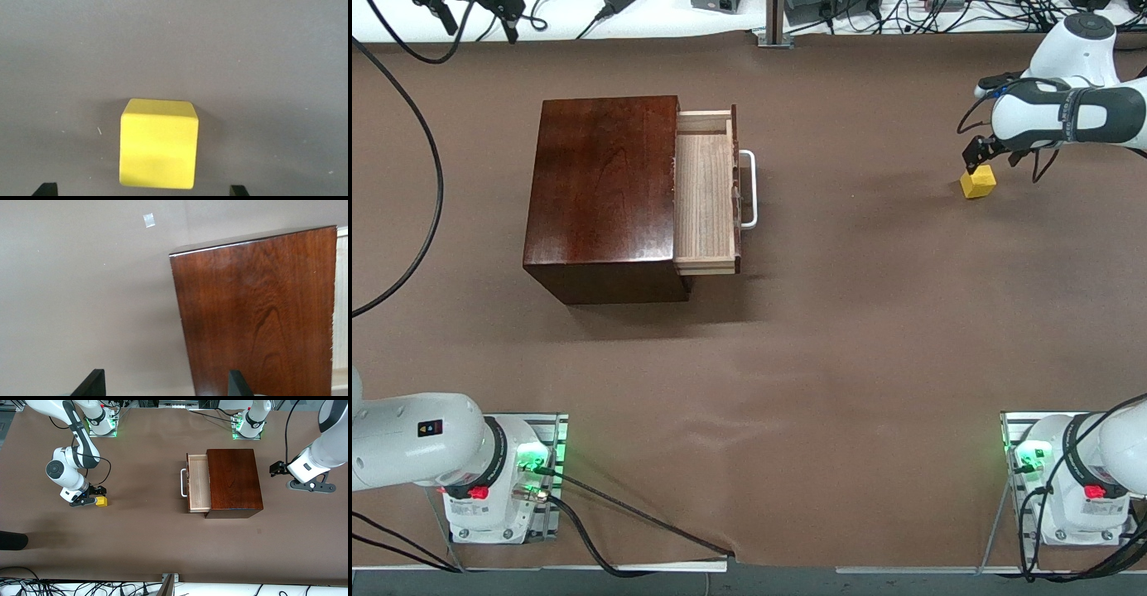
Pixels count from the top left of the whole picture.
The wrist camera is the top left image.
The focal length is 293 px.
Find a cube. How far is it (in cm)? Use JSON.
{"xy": [157, 143], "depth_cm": 18.5}
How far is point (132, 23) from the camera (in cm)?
22.2
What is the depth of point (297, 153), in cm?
23.6
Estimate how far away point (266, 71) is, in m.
0.226
